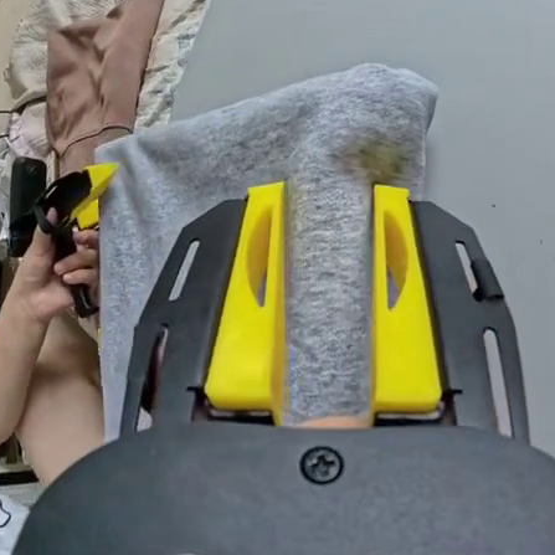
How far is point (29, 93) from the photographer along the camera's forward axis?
2.639 feet

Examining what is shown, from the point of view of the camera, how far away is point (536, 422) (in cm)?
18.6

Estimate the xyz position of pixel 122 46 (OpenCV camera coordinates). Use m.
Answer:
(-0.342, -0.454, 0.584)

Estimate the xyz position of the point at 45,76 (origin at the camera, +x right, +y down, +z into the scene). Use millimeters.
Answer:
(-726, -547, 812)

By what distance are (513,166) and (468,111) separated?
56 millimetres

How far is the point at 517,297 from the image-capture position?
198 millimetres

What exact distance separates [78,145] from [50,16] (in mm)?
604

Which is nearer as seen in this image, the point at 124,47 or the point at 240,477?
the point at 240,477

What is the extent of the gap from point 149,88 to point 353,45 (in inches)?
18.50

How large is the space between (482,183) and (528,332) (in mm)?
108

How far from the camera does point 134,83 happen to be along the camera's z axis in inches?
23.09

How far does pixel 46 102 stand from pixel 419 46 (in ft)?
3.19

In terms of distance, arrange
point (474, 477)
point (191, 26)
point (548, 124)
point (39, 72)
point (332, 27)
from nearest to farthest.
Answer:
point (474, 477) → point (548, 124) → point (332, 27) → point (191, 26) → point (39, 72)

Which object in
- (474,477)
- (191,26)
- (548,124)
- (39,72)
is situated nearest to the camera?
(474,477)

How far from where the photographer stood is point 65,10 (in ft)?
2.52

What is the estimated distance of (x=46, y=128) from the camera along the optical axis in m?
0.80

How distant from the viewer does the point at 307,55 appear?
307 mm

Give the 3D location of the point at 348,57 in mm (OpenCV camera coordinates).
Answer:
(63, -202, 275)

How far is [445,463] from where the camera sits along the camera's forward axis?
0.05m

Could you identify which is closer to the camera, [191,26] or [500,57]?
[500,57]

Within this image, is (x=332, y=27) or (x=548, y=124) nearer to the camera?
(x=548, y=124)

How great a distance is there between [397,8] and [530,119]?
0.556 ft

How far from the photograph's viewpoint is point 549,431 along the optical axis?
18.1 cm
